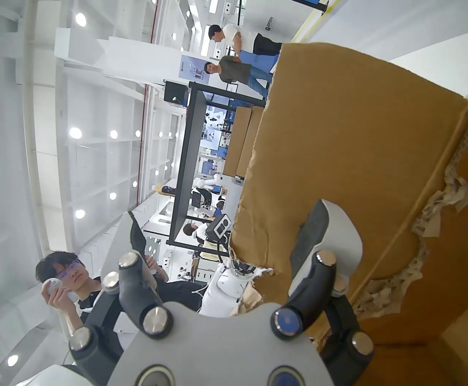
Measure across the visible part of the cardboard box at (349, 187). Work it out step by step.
Actual size ≈ 12.7 cm
Edges: (250, 158), (422, 208)
Apparent size = √((422 − 250)² + (208 − 158)²) = 179 px
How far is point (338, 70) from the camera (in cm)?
10.6
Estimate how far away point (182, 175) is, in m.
0.752
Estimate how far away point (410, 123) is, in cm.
10.6
